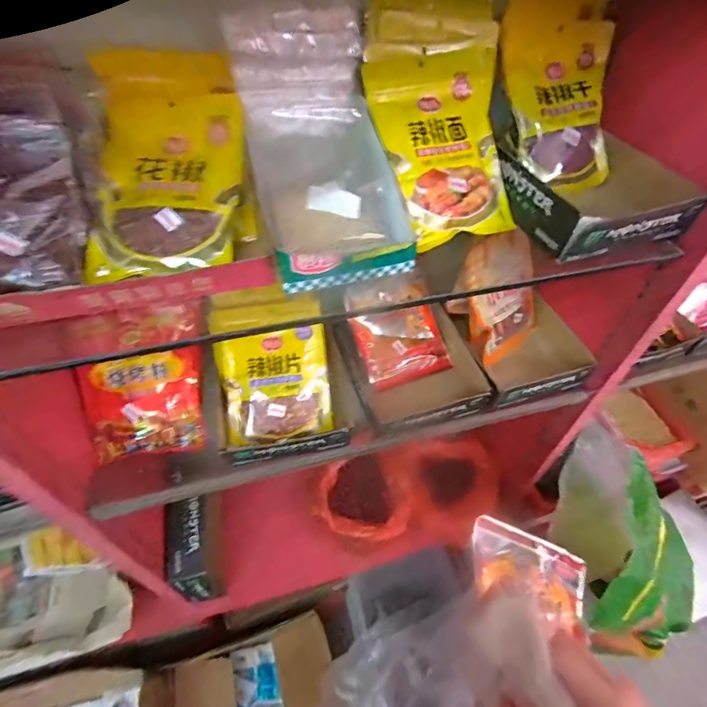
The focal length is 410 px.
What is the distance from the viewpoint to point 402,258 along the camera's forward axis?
1.366 ft

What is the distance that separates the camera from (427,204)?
46.5 centimetres

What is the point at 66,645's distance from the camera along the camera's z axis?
0.804 metres

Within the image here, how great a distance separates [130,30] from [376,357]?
1.698 feet

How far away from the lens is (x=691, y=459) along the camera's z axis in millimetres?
1024

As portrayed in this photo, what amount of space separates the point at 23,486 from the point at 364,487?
633 mm

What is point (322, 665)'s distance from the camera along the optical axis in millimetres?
1008

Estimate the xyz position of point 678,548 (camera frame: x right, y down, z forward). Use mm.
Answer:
(675, 406, 862)

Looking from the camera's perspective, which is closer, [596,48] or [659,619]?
[596,48]

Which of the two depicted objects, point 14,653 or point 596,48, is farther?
point 14,653

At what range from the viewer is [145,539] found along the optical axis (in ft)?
2.407

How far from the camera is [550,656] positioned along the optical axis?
31.3 cm

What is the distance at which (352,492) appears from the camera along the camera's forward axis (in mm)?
912

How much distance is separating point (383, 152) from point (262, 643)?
4.111 ft

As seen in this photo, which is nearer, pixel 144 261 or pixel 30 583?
pixel 144 261

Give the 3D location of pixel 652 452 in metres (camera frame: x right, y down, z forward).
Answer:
(0.780, 0.258, 1.082)

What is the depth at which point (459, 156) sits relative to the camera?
1.567 ft

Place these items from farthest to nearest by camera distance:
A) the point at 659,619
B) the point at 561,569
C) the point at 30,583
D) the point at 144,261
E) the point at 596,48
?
the point at 30,583 → the point at 659,619 → the point at 596,48 → the point at 561,569 → the point at 144,261

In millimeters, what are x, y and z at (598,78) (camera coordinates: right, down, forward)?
(305, -342, 516)

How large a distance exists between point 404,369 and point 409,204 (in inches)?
11.10

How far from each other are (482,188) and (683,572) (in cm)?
89.8

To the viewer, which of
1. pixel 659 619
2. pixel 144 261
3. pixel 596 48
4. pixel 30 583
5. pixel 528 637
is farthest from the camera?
pixel 30 583

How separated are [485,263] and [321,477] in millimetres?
562
